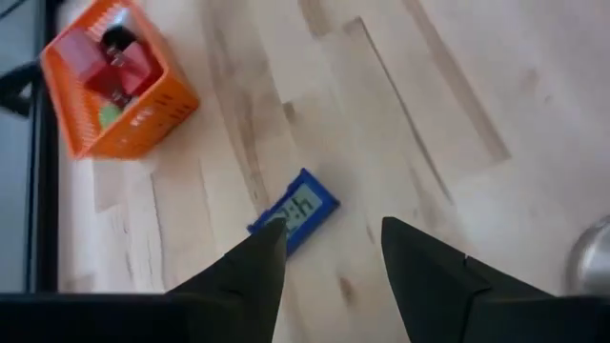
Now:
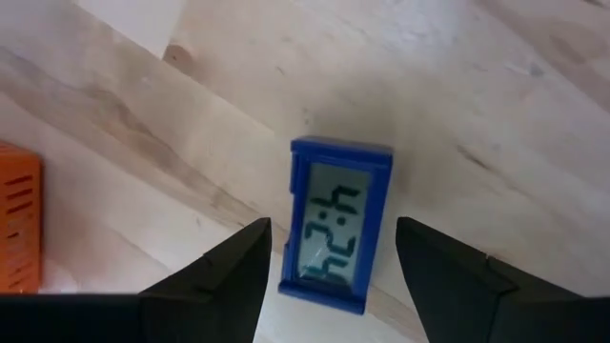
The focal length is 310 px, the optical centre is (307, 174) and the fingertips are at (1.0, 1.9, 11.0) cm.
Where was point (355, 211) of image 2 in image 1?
[305, 215]
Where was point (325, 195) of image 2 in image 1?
[298, 200]
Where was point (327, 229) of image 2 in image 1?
[289, 215]
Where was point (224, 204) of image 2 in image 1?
[255, 178]
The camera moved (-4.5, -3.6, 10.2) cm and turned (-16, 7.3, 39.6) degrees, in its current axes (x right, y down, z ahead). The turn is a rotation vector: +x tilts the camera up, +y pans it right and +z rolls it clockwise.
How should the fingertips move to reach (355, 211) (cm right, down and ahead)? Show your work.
Same point in image 1: (305, 215)
Lens distortion: small
With the camera's turn undone = (305, 215) rotated by (16, -7.3, -39.6) degrees = (266, 140)
Disparity in x = 266 - 355 = -89 px
Pixels from centre = 266 - 307 = -41 px
Depth = (focal length · move right - pixels from centre · move ahead) / disparity = (310 · (-4.5) - (-41) · 10.2) / (-89) = (-1395 - (-418.2)) / (-89) = -976.8 / (-89) = 11.0 cm
Right of the camera = (x - centre x) · depth / focal length = (355 - 307) · 11.0 / 310 = 1.7 cm
Down from the camera = (y - centre y) · depth / focal length = (211 - 174) · 11.0 / 310 = 1.3 cm
Offset = (right, down, depth) - fingertips = (1.7, 1.3, 11.0) - (1.0, 1.9, 11.0) = (0.7, -0.6, 0.0) cm
Is that point where the fingertips would close? yes
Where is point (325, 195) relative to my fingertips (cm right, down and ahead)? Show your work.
Same point in image 1: (298, 200)
Lens distortion: small
With the camera's turn undone = (298, 200) rotated by (16, -7.3, -39.6) degrees = (250, 133)
Disparity in x = 250 - 325 = -75 px
Pixels from centre = 250 - 307 = -57 px
Depth = (focal length · move right - pixels from centre · move ahead) / disparity = (310 · (-4.5) - (-57) · 10.2) / (-75) = (-1395 - (-581.4)) / (-75) = -813.6 / (-75) = 10.8 cm
Right of the camera = (x - centre x) · depth / focal length = (325 - 307) · 10.8 / 310 = 0.6 cm
Down from the camera = (y - centre y) · depth / focal length = (195 - 174) · 10.8 / 310 = 0.7 cm
Offset = (right, down, depth) - fingertips = (0.6, 0.7, 10.8) - (1.0, 1.9, 11.0) = (-0.4, -1.2, -0.2) cm
Is that point where the fingertips would close? maybe
